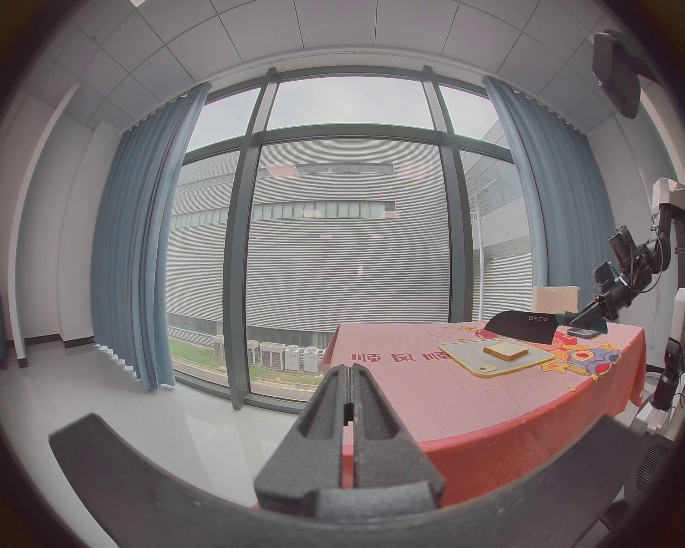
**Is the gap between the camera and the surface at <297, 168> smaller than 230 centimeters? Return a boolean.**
true

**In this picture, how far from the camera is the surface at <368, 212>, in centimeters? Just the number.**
117.6

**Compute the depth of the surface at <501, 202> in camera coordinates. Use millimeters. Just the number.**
1096

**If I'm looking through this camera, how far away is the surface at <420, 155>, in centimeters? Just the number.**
117.3

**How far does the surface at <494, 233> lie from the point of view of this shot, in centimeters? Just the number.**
109.3

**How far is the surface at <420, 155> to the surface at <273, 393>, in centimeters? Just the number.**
205.4

